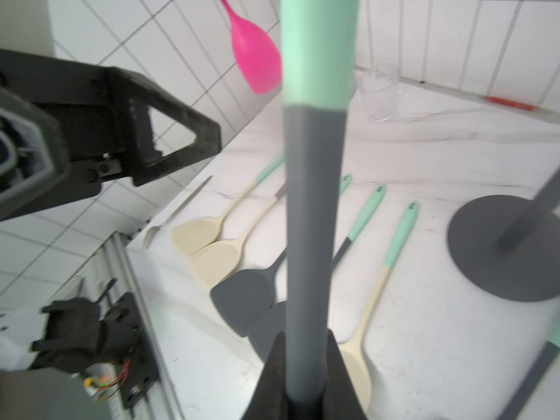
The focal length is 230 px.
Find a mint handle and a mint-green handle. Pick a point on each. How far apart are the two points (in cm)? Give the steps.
Mint handle: pixel (371, 204), depth ~ 40.9 cm
Mint-green handle: pixel (408, 217), depth ~ 37.5 cm
Difference in the image plane ~ 5.3 cm
Depth difference = 40.9 - 37.5 = 3.4 cm
Total distance = sqrt(difference in the image plane**2 + depth difference**2) = sqrt(5.3**2 + 3.4**2) = 6.3 cm
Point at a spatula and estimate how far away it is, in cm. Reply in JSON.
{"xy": [194, 233], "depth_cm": 49.4}
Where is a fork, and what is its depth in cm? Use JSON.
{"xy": [154, 229], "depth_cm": 57.8}
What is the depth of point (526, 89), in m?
0.40
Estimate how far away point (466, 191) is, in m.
0.37
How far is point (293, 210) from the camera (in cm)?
4.9
